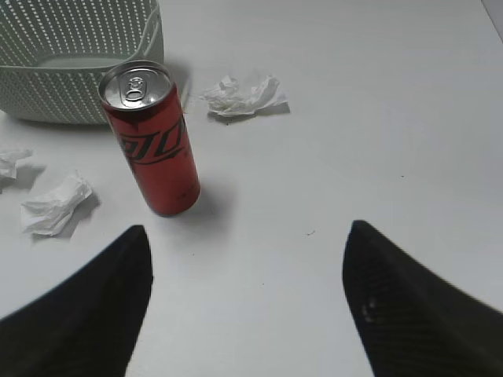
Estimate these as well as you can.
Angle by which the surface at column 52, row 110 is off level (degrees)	81
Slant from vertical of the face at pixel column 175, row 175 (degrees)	2
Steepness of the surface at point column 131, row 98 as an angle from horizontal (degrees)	5
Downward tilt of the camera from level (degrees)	55
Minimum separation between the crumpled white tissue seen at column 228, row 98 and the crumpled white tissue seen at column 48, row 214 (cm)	15.4
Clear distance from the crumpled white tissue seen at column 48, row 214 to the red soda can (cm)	5.8
